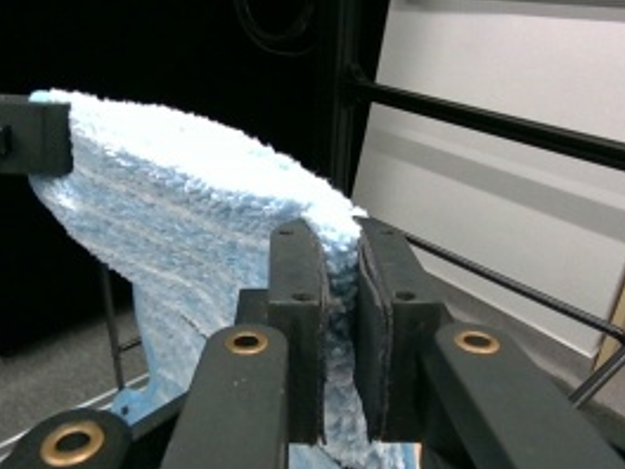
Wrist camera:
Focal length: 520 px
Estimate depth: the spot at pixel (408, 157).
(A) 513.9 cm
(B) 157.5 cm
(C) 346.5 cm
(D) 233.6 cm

B

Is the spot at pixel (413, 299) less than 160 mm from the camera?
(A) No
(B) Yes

B

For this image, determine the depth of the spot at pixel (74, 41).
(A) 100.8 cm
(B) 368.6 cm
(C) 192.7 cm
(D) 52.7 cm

A

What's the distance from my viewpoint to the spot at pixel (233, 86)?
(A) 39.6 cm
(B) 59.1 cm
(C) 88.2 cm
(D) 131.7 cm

D

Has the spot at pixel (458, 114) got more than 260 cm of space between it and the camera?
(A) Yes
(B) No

B

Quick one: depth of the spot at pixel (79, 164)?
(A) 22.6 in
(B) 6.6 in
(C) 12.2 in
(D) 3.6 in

B

